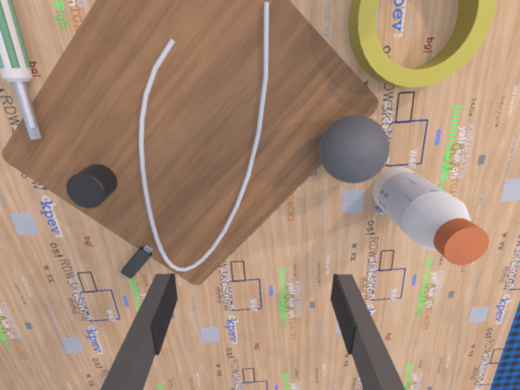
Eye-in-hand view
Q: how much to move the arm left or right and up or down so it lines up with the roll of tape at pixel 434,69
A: 14.2 cm right, 9.2 cm up
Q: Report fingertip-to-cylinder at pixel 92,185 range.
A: 18.9 cm
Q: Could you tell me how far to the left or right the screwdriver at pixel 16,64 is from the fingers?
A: 18.0 cm left
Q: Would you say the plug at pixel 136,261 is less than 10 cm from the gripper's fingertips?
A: nope
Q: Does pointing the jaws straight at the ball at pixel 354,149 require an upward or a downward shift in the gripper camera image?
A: up
